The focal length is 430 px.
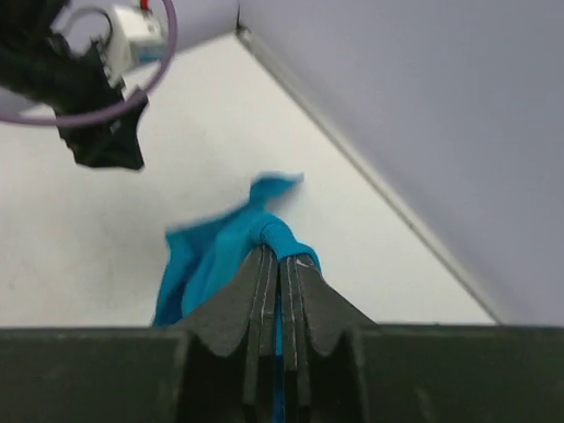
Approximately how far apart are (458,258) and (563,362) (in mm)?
744

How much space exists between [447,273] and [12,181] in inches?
27.67

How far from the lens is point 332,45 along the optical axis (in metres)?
0.720

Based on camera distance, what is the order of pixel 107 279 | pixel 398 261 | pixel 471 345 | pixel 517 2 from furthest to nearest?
1. pixel 398 261
2. pixel 107 279
3. pixel 517 2
4. pixel 471 345

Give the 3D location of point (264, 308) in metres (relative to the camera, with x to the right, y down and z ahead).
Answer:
(-0.004, 0.020, 0.090)

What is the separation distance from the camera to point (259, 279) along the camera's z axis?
4.16 inches

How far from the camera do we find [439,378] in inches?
1.21

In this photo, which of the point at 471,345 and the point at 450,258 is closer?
the point at 471,345

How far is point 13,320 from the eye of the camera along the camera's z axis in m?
0.570

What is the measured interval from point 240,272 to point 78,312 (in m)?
0.558

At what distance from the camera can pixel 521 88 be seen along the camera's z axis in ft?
1.613

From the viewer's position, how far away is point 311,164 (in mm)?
763

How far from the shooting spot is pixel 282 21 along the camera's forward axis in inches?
31.54

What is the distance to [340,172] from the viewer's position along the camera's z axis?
0.765 m

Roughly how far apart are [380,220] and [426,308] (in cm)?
15.7

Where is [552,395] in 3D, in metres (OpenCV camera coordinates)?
(0.019, 0.013, 0.030)

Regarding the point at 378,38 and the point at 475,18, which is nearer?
the point at 475,18

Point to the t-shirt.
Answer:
(220, 251)
